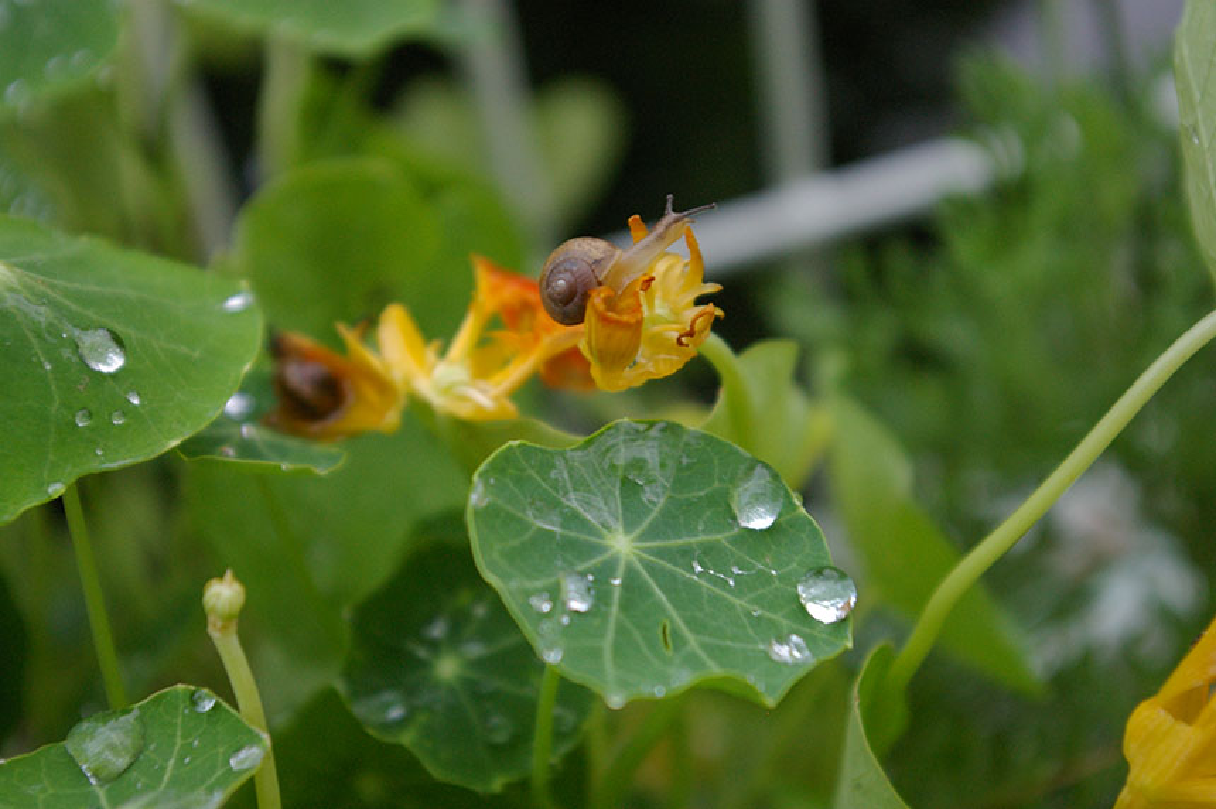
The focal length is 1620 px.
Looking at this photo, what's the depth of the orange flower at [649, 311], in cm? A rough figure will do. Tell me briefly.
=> It's roughly 22 centimeters from the lens.
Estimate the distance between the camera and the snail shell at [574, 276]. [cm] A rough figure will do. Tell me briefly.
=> Somewhere near 21 centimeters.
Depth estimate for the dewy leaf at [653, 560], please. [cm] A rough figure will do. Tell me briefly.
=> The depth is 22 centimeters.
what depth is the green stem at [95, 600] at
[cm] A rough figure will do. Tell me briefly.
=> About 23 centimeters.
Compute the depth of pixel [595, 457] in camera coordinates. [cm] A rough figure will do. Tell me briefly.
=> Roughly 22 centimeters.
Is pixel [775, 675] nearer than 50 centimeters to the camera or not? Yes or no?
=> yes
